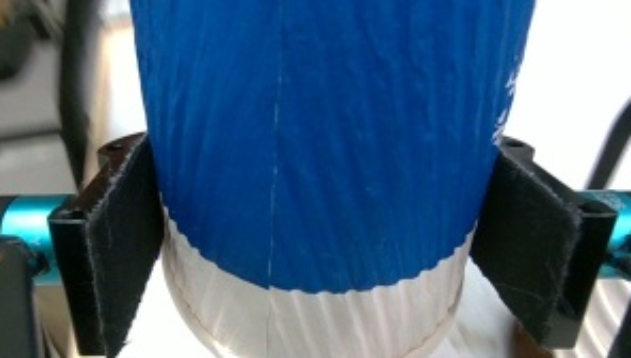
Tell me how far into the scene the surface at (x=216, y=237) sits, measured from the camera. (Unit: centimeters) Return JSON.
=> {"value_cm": 7.8}
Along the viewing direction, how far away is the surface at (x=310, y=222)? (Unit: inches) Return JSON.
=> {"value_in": 2.8}
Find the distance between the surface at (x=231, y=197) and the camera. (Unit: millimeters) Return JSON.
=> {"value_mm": 73}
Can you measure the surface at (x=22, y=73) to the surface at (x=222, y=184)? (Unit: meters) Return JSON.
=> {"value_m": 0.329}
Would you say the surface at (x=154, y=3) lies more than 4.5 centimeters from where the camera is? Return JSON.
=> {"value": true}
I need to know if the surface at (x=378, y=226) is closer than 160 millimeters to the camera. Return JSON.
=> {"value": true}
